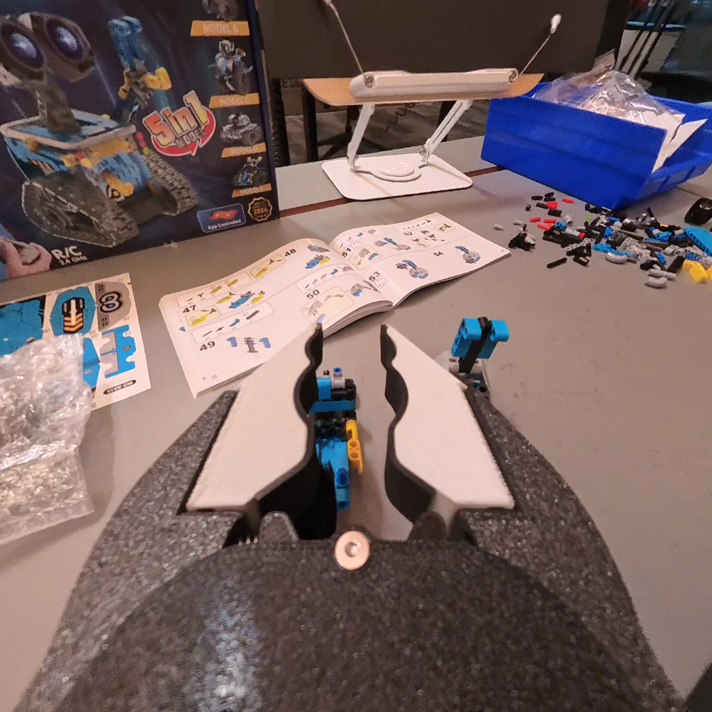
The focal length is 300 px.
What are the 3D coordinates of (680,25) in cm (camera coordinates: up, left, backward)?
(361.4, -354.9, -328.0)

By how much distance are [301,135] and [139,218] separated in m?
3.07

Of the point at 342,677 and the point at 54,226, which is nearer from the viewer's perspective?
the point at 342,677

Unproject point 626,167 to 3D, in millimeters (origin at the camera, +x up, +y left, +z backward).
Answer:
(253, -362, -402)

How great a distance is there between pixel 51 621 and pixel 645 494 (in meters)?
0.33

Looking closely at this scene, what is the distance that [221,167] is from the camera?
0.32 meters

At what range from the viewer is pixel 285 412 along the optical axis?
8.5 centimetres

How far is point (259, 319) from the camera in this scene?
270 mm

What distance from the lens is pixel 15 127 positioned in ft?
0.76

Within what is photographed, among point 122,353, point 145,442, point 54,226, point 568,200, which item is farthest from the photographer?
point 568,200

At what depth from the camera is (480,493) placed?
0.07 metres

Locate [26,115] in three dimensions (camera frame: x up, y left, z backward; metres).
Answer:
(0.186, 0.255, -0.231)

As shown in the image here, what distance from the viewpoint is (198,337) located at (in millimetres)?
256

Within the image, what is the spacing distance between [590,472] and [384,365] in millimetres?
167

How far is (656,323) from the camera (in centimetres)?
28.8

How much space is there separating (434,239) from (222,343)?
279 mm

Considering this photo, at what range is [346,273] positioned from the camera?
294 millimetres

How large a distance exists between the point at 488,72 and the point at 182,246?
41.9cm

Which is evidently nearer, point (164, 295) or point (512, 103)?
point (164, 295)

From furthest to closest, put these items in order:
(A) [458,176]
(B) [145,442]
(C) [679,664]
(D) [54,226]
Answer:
(A) [458,176] > (D) [54,226] > (B) [145,442] > (C) [679,664]

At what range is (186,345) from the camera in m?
0.25

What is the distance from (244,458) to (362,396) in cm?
15.8

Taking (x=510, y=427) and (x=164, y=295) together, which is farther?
(x=164, y=295)
